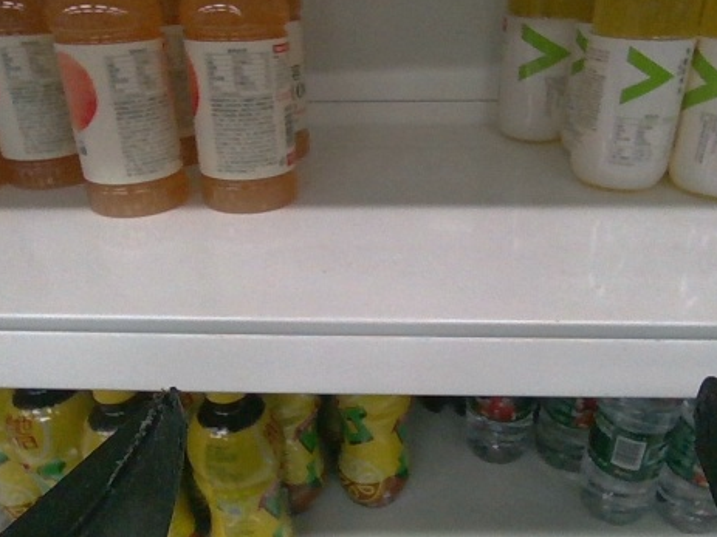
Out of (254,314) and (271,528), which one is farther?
(271,528)

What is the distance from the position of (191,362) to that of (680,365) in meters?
0.225

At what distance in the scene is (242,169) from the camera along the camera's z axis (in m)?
0.383

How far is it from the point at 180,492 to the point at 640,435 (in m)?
0.357

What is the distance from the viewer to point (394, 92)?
1.848 ft

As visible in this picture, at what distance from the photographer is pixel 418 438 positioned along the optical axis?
0.628 metres

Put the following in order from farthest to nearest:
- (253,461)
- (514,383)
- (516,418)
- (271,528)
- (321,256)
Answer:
(516,418) > (271,528) > (253,461) > (321,256) > (514,383)

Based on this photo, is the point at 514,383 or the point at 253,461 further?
the point at 253,461

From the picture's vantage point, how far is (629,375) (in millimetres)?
281

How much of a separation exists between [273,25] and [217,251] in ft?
0.438

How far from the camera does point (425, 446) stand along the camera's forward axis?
61.9cm

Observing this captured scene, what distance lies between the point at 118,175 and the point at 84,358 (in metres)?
0.131

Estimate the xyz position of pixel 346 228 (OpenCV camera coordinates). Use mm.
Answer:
(-7, -24, 378)

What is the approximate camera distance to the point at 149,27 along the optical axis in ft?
1.179

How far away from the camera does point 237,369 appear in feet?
0.952

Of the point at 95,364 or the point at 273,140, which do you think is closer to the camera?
the point at 95,364

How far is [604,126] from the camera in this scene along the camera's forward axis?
0.399 m

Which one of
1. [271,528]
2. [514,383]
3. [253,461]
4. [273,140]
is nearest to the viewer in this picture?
[514,383]

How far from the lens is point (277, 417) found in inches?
19.09

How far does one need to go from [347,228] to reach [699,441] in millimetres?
292

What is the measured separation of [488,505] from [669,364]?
327mm

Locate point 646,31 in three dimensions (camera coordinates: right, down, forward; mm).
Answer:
(173, -143, 368)

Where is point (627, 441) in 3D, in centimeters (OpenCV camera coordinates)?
(21.4, 13.8, 48.3)
